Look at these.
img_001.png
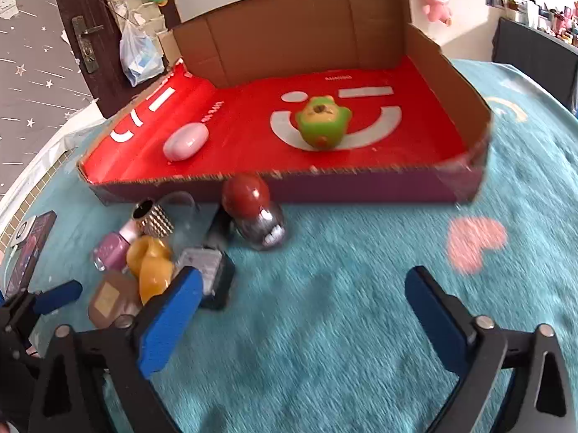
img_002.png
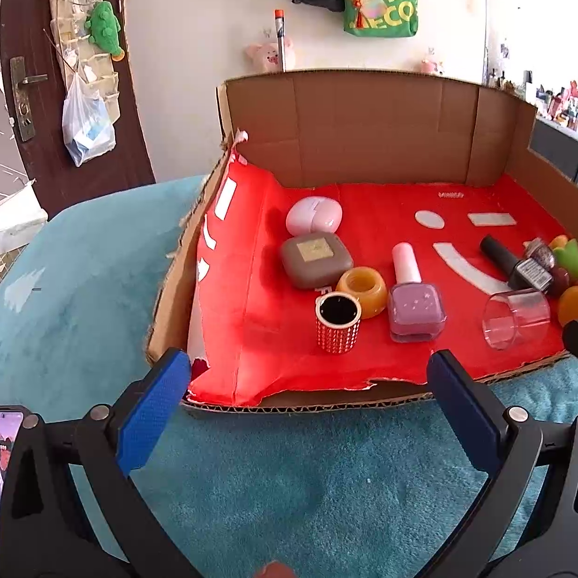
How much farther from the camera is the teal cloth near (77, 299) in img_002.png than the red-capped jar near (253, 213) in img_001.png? 0.081 m
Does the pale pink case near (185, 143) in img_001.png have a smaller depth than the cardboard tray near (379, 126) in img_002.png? Yes
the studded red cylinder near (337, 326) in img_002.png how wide 0.024 m
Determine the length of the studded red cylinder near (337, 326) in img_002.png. 0.038 m
